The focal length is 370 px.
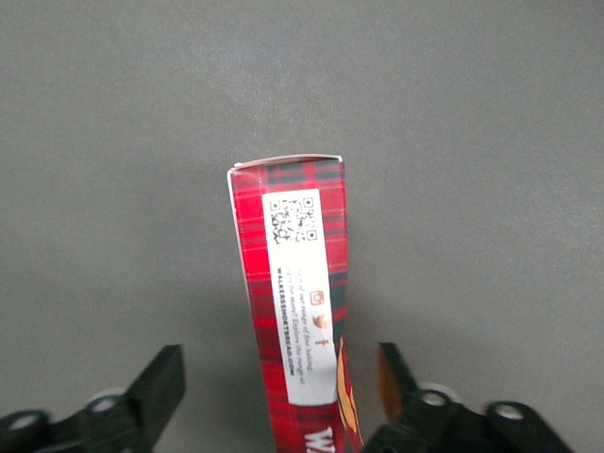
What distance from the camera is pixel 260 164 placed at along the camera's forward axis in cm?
12.5

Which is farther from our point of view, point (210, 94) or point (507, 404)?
point (210, 94)

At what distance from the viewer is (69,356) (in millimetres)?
229

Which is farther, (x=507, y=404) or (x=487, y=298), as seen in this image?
(x=487, y=298)

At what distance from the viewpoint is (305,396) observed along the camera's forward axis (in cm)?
13.0

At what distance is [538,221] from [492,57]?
0.104 metres

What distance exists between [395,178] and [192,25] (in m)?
0.152

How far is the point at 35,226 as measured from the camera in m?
0.223

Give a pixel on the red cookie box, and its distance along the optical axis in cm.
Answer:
[297, 302], 12.7 cm

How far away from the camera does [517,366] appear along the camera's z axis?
0.234m

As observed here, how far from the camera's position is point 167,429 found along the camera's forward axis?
0.234m

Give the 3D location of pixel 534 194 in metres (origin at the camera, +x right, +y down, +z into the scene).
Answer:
(0.143, -0.023, 0.225)

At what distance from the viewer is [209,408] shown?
234 millimetres

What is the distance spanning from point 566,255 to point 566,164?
0.185 ft

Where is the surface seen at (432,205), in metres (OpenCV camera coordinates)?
(0.079, -0.016, 0.225)

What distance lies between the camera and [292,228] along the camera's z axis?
0.125m

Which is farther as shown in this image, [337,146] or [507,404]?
[337,146]

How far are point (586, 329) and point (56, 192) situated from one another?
34.3 centimetres
